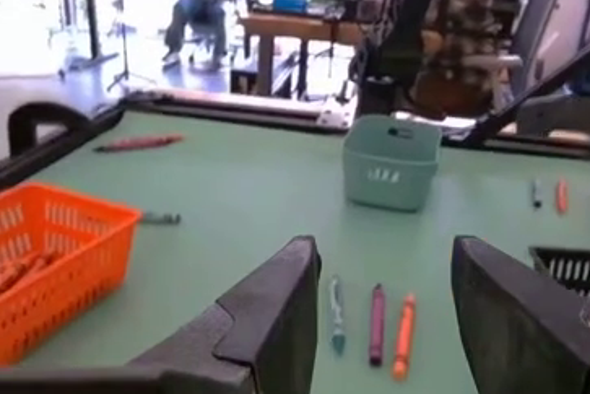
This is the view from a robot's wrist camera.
How far must the arm move sideways so the gripper is aligned with the orange crayon at pixel (x=405, y=334)? Round it. right by 4 cm
Determine the axial distance between the fingertips and the orange crayon at pixel (x=405, y=334). Round it. 23 cm
What advance is still needed to bring the fingertips level with the purple crayon at pixel (x=376, y=293)? Round it. 28 cm
To aim the TCP right at the purple crayon at pixel (x=376, y=293), is that up or down in the image? down
